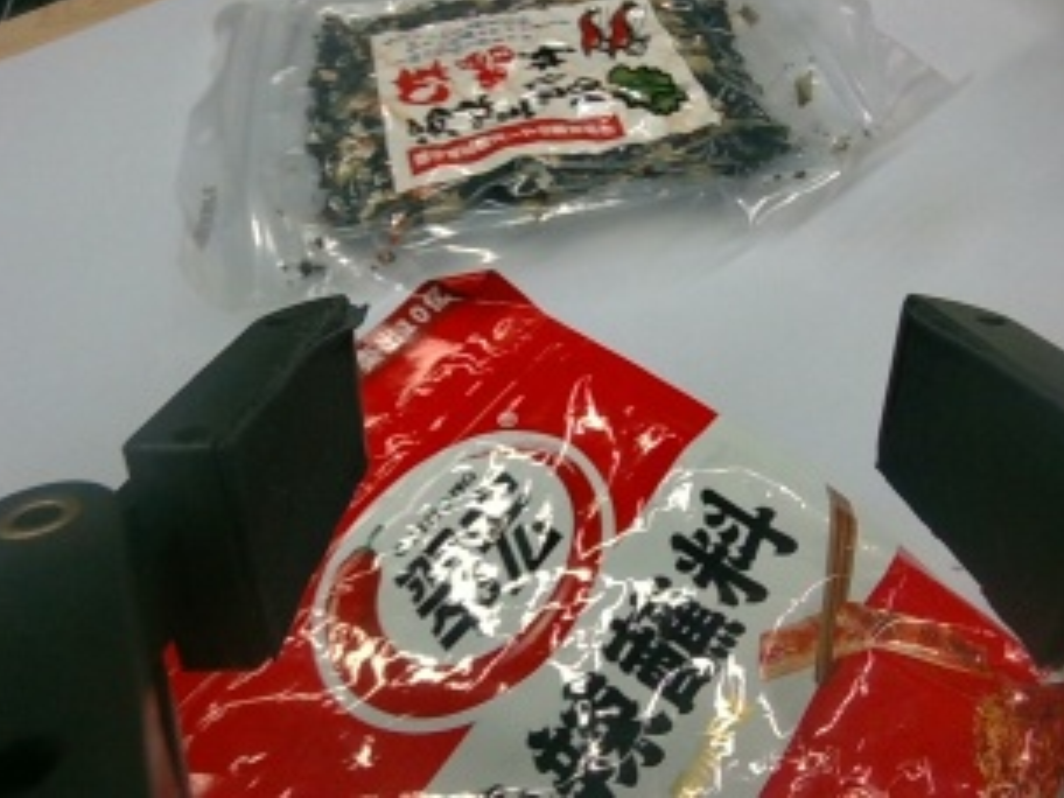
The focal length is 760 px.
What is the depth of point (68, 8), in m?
0.366
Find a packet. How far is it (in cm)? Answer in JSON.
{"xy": [432, 113], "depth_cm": 28.1}
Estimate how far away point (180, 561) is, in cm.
7.6
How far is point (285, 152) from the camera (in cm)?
27.7
